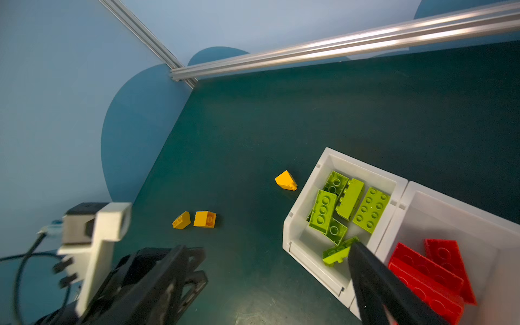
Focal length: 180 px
Prompt: Dragging the green legos at [348, 202] to the left in the image: toward the centre or away from the centre?
Response: toward the centre

Prompt: To tow the green legos at [348, 202] further from the centre of the photo, which side of it should the rope be tied to, left or right?
Response: right

Prompt: If paper is unrolled rightward across the image from beyond both, which of the red legos at [430, 266] or the sloped yellow brick at [286, 180] vanishes under it first?
Response: the sloped yellow brick

Prompt: From the camera's angle, does the red legos at [430, 266] head right if it's pushed away from the sloped yellow brick at [286, 180]?
Response: yes

